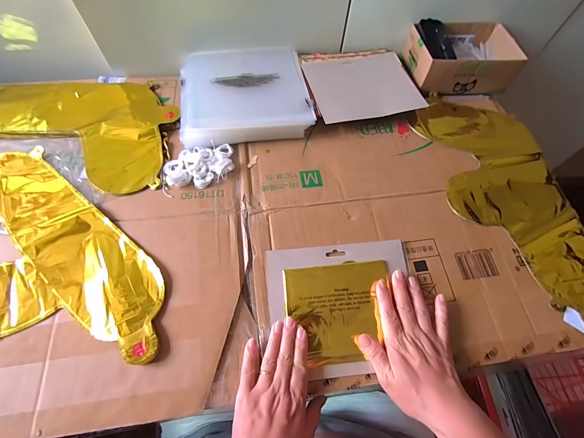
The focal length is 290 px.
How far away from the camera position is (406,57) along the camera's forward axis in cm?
60.0

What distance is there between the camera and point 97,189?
0.437 m

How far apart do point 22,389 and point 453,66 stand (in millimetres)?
785

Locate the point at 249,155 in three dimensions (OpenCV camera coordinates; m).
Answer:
(-0.072, -0.107, 0.485)

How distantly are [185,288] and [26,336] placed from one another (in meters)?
0.191

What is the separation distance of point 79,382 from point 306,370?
263mm

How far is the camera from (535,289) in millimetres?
406

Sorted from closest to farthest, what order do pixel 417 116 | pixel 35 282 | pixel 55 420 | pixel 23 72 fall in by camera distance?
pixel 55 420
pixel 35 282
pixel 417 116
pixel 23 72

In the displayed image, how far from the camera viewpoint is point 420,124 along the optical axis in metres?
0.530

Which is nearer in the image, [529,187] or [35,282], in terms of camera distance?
[35,282]

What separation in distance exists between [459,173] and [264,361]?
0.415 metres

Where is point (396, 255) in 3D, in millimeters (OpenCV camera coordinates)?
(149, 52, 409)

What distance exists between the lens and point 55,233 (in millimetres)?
401

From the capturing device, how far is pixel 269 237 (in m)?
0.417

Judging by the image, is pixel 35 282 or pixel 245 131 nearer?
pixel 35 282

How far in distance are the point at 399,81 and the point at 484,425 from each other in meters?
0.529

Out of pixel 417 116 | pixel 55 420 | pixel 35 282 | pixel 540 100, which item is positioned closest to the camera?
pixel 55 420

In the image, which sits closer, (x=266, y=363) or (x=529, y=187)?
(x=266, y=363)

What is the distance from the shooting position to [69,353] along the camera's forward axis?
343mm

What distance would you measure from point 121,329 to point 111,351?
25 mm

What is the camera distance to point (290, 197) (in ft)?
1.462

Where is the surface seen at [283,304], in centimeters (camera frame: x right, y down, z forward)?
(-1.1, 11.3, 37.9)

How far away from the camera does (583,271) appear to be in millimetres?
413
